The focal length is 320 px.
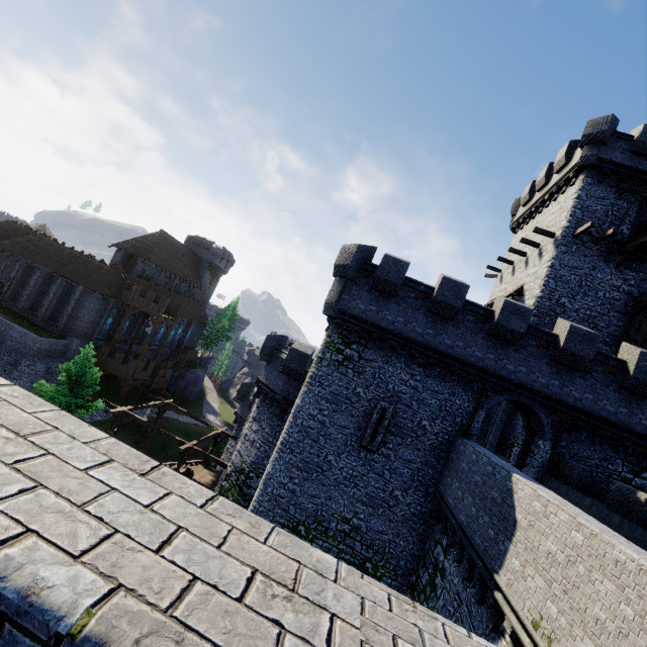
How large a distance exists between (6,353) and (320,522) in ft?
118

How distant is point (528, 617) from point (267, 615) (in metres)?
9.07

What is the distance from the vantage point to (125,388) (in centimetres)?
3731

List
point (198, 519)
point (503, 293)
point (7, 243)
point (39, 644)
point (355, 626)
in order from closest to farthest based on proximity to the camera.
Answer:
1. point (39, 644)
2. point (355, 626)
3. point (198, 519)
4. point (503, 293)
5. point (7, 243)

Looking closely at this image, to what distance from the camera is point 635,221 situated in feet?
69.1

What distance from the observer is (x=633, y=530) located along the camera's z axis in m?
9.74

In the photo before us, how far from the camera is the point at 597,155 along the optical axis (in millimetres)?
20641

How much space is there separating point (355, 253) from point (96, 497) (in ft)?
51.2

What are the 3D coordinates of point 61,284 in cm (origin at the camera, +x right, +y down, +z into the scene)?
(-3059, -454, 3772)

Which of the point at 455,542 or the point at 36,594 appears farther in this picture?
the point at 455,542

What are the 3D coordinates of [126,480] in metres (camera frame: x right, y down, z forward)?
(-1.00, 0.80, 1.64)

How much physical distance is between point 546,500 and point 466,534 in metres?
3.90

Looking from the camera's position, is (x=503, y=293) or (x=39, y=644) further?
(x=503, y=293)

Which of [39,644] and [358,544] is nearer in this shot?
[39,644]

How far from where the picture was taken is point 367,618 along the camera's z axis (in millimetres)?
1431

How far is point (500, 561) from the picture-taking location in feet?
28.1

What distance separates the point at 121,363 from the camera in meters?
40.9

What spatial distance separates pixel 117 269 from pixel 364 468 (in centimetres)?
4432

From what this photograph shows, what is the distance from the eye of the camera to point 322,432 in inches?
637

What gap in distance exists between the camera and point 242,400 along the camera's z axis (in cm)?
3459

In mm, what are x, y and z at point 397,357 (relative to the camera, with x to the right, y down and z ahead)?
(3740, 1704, 16281)

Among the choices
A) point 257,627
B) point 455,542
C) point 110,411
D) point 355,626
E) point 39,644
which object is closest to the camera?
point 39,644

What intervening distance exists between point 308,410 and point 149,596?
51.5 feet
